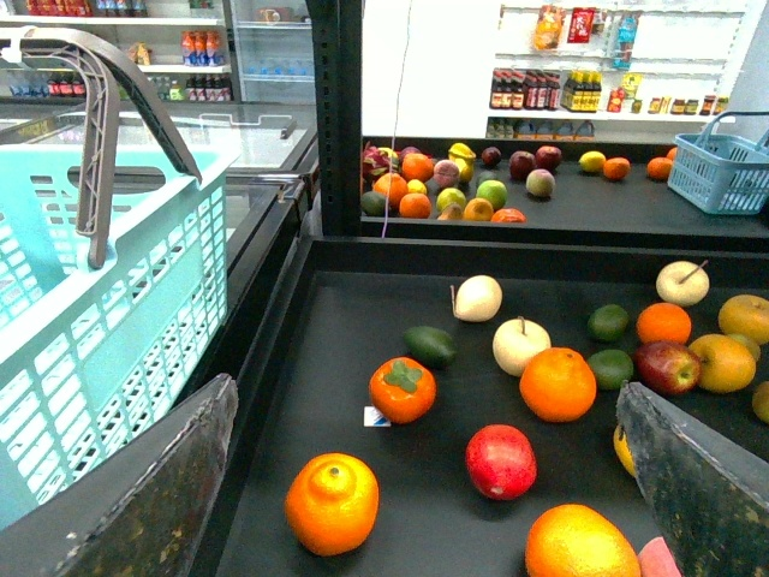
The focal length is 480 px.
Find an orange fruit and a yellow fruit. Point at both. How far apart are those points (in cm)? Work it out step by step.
Orange fruit: at (332, 499), depth ≈ 45.2 cm
Yellow fruit: at (572, 541), depth ≈ 43.3 cm
Gap across the image ≈ 22.3 cm
Depth gap = 45.2 - 43.3 = 1.9 cm
Total distance = √(gap across the image² + depth gap²) = √(22.3² + 1.9²) = 22.4 cm
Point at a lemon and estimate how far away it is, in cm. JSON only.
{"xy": [591, 161], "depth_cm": 157.5}
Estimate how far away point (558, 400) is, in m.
0.610
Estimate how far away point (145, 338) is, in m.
0.383
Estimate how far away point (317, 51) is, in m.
0.795
